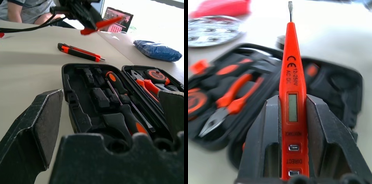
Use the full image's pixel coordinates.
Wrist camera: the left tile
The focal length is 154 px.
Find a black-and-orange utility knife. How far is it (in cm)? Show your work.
Location: (80, 52)
Edges: (57, 45), (100, 60)
Apparent size = √((100 − 57)² + (60 − 45)²) = 46 px
True size ≈ 13.4 cm
Distance from the camera = focal length × true size ÷ apparent size = 154 × 13.4 ÷ 46 = 44.9 cm
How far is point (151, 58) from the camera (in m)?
0.600
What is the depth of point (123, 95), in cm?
29.4
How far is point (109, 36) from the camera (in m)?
0.722
